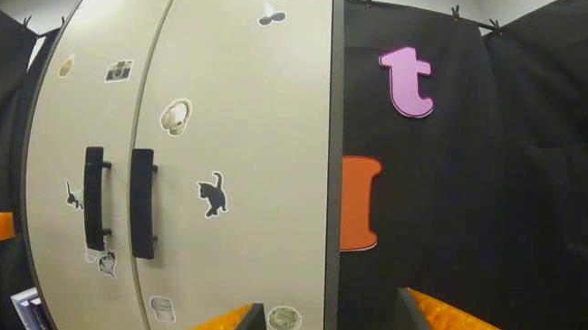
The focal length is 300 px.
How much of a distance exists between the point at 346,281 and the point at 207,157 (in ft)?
2.399

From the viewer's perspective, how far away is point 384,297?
88.7cm

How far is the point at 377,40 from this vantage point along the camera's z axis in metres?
1.009

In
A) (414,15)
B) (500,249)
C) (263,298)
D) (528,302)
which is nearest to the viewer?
(263,298)

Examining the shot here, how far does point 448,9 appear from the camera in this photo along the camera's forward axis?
113.6 centimetres

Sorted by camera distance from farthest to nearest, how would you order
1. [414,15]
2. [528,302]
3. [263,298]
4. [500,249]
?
[414,15] > [500,249] > [528,302] > [263,298]

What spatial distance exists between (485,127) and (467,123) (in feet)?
0.252

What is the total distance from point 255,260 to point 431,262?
78.7cm

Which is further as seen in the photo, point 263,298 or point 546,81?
point 546,81

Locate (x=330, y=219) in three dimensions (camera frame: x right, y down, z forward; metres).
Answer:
(0.050, 0.086, 0.396)

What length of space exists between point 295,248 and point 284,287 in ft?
0.232

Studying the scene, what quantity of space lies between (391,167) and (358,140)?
156 mm

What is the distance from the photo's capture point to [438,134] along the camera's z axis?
963 mm

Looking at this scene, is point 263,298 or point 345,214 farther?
point 345,214

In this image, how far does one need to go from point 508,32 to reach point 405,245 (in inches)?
43.48

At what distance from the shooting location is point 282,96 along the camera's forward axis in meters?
0.421

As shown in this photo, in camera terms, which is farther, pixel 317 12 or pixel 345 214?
pixel 345 214

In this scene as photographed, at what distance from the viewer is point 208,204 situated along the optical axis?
0.399 m

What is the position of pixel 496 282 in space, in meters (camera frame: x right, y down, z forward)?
(0.769, 0.513, 0.830)

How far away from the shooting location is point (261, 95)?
422mm

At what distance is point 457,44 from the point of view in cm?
101.9

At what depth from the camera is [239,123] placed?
0.416 m

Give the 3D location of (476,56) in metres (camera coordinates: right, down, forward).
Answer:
(0.767, -0.548, 0.989)
